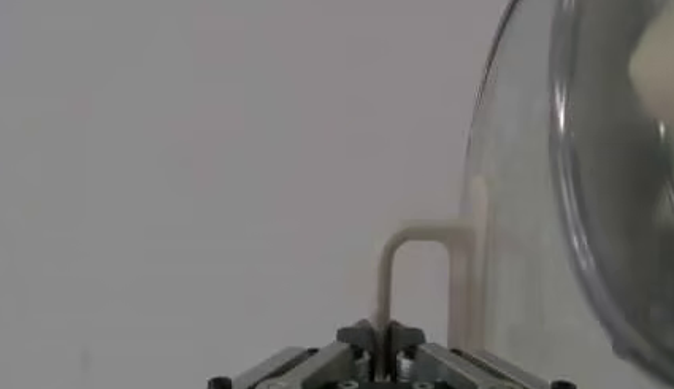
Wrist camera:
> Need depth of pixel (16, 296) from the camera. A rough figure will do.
~54 cm.
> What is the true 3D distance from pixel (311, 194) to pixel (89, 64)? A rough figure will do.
~27 cm.
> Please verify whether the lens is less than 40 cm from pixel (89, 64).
No.
